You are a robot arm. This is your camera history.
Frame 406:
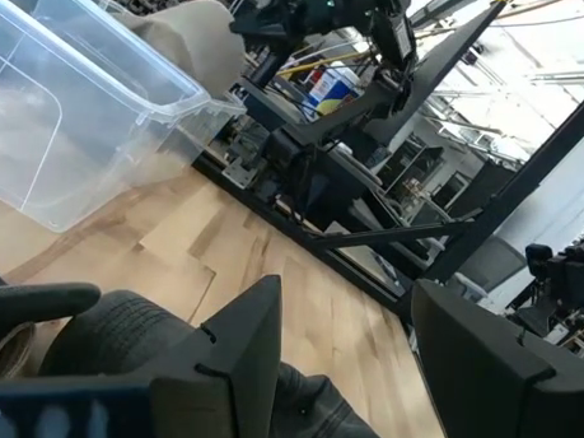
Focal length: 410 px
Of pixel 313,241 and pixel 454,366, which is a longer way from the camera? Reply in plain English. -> Pixel 313,241 is more distant.
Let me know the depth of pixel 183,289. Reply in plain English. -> Pixel 183,289 sits about 38cm away.
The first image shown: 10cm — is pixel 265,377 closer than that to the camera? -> Yes.
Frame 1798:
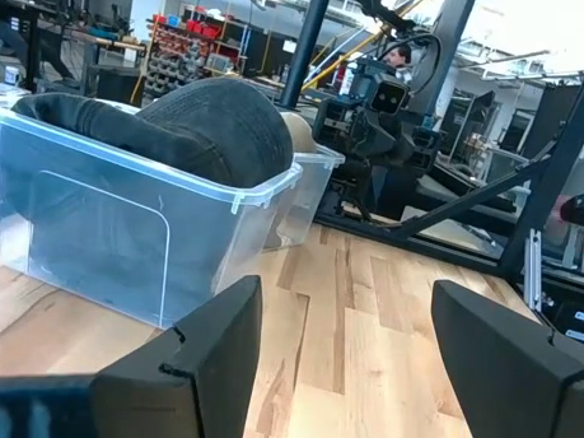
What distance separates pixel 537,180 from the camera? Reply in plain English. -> I'd say 72cm.
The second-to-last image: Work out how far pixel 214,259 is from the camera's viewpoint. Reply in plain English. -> It's roughly 46cm from the lens.
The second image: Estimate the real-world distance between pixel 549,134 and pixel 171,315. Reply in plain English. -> Somewhere around 70cm.
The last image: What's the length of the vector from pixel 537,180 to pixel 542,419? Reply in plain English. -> It comes to 78cm.
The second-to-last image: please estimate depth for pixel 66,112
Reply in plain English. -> About 29cm from the camera.
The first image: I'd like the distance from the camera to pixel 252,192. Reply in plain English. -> I'd estimate 67cm.
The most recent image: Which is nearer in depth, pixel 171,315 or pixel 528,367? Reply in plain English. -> Pretty sure it's pixel 528,367.
